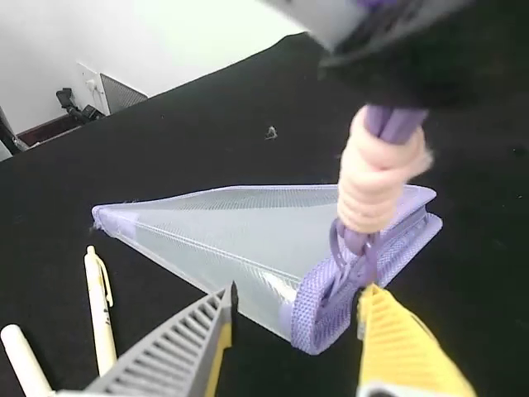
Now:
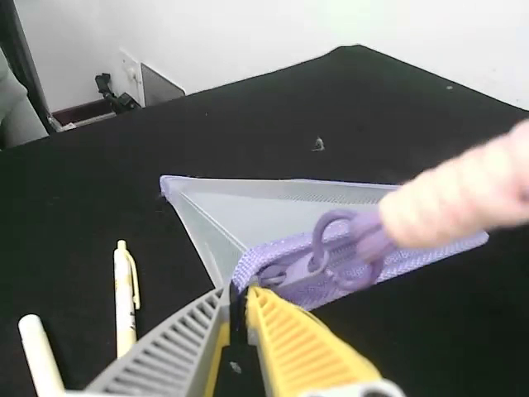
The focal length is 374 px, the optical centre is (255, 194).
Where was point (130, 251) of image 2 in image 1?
[99, 255]
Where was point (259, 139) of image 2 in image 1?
[214, 134]
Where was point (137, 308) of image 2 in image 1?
[111, 305]
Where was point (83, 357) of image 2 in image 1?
[65, 357]
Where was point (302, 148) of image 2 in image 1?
[256, 138]
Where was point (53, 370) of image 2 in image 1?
[36, 371]
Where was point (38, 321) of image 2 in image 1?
[18, 329]
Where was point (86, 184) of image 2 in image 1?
[50, 197]
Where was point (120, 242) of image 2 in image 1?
[89, 248]
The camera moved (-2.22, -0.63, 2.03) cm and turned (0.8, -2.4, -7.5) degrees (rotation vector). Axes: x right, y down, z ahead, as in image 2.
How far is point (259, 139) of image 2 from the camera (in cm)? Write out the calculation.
Same point in image 1: (214, 134)
Lens distortion: small
Corrected for the turn = (214, 134) rotated by (-0.8, 2.4, 7.5) degrees = (238, 136)
Parallax in x = 238 − 259 = -21 px
Pixels from centre = 238 − 255 = -17 px
Depth = (focal length × move right − pixels from centre × move ahead) ÷ parallax = (374 × (-2.22) − (-17) × 2.03) ÷ (-21) = (-830.28 − (-34.51)) ÷ (-21) = -795.77 ÷ (-21) = 37.9 cm
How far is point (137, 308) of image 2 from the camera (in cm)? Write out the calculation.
Same point in image 1: (111, 305)
Lens distortion: small
Corrected for the turn = (111, 305) rotated by (-0.8, 2.4, 7.5) degrees = (115, 290)
Parallax in x = 115 − 137 = -22 px
Pixels from centre = 115 − 255 = -140 px
Depth = (focal length × move right − pixels from centre × move ahead) ÷ parallax = (374 × (-2.22) − (-140) × 2.03) ÷ (-22) = (-830.28 − (-284.2)) ÷ (-22) = -546.08 ÷ (-22) = 24.8 cm
